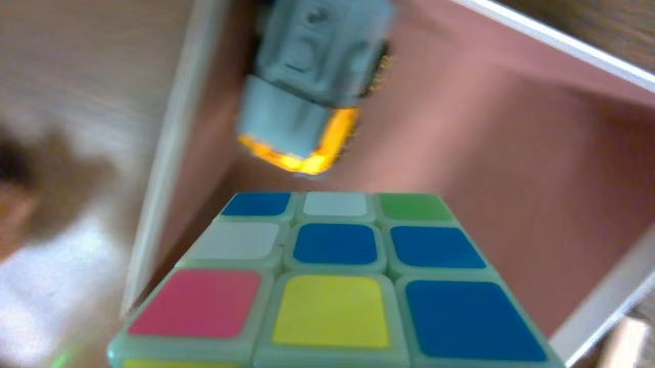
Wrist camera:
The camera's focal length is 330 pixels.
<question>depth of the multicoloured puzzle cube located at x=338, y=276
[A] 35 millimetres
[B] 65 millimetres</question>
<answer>B</answer>
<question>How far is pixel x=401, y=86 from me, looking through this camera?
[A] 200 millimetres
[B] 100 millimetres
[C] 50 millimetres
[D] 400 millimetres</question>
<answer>A</answer>
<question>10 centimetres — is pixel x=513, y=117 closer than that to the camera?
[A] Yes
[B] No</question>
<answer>B</answer>
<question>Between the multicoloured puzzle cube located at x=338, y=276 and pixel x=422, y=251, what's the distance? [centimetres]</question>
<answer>2.2 centimetres</answer>
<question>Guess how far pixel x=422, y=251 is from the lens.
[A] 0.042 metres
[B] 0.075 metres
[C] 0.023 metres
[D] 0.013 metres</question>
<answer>B</answer>
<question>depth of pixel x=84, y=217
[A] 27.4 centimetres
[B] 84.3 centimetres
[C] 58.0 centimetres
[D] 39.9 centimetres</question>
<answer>A</answer>
